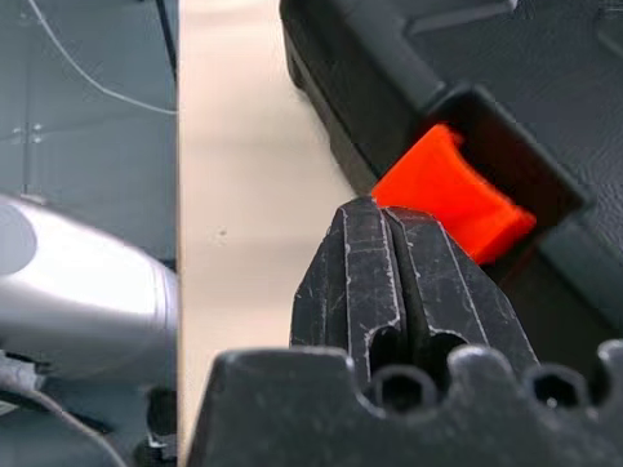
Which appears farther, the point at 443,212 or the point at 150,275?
the point at 150,275

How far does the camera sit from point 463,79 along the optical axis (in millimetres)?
113

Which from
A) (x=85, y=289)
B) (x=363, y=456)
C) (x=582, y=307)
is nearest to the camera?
(x=363, y=456)

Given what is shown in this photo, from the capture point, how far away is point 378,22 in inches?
4.85

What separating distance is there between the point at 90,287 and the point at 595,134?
0.314 metres

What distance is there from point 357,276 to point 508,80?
7.3 centimetres

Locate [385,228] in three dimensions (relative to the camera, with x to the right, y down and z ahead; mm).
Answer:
(12, -1, 83)

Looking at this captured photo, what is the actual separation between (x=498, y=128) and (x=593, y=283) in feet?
0.125

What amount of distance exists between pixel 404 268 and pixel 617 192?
0.178ft

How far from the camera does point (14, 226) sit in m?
0.320

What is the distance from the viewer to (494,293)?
6.8 cm

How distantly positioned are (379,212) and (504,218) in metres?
0.027

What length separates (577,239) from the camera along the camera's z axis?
0.304 ft

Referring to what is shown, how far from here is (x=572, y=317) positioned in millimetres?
91

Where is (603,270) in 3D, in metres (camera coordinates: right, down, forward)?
(0.053, 0.007, 0.089)

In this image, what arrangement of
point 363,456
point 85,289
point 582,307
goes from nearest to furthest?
point 363,456 < point 582,307 < point 85,289

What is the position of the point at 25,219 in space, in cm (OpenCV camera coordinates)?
(-17.6, -0.9, 32.4)

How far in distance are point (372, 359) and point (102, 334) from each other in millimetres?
327

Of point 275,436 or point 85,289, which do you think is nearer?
point 275,436

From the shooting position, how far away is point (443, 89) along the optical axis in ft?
0.367

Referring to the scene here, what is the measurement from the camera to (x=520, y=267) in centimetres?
9.8

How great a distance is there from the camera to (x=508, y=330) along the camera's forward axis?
0.062 metres

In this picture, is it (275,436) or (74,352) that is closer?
(275,436)
